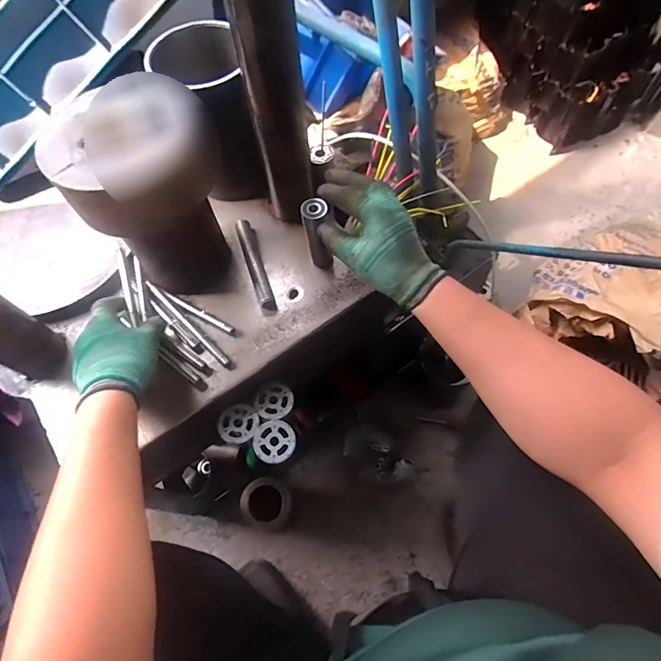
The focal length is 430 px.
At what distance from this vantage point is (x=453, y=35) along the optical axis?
125.7cm

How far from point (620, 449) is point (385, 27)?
521 mm

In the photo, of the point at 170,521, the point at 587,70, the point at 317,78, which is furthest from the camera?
the point at 587,70

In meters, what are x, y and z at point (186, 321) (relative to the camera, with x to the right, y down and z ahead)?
(-0.185, -0.012, 0.553)

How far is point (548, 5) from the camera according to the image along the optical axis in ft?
3.662

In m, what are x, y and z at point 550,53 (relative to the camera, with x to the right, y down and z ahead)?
(0.600, -0.752, 1.167)

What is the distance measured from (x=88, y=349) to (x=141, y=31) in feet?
1.468

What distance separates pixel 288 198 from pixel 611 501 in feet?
1.657

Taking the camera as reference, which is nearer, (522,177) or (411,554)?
(411,554)

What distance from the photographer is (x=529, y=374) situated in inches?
16.03

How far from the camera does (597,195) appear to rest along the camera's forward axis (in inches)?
47.33

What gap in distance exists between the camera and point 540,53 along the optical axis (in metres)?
1.177

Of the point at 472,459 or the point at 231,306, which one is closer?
the point at 472,459

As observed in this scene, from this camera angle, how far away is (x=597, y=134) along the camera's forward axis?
1246mm

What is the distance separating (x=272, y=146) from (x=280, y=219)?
0.133m

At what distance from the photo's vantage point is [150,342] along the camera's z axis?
18.51 inches

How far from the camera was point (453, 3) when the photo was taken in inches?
48.83

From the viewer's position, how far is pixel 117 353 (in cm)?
44.3

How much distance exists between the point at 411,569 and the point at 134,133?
2.724 ft

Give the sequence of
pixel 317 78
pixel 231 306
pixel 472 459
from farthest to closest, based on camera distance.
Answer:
pixel 317 78, pixel 231 306, pixel 472 459

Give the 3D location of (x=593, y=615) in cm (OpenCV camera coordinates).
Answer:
(26.9, 29.1, 43.8)

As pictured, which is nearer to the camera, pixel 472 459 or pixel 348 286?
pixel 472 459

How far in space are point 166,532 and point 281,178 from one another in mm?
722
